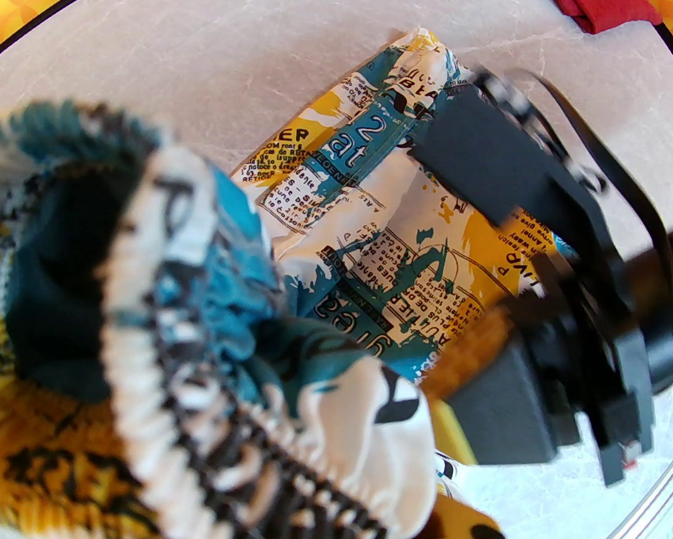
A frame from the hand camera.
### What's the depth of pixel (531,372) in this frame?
0.130 m

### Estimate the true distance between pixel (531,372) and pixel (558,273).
0.040 m

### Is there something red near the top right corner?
Yes, there is a bit of red material near the top right corner.

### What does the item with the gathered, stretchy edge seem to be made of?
Thin woven fabric

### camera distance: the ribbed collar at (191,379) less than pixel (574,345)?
yes

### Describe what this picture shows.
A black gripper is beside a crumpled teal, yellow, white and black printed garment with a gathered elastic edge, lying on a pale marbled surface.

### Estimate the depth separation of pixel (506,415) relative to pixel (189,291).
0.089 m

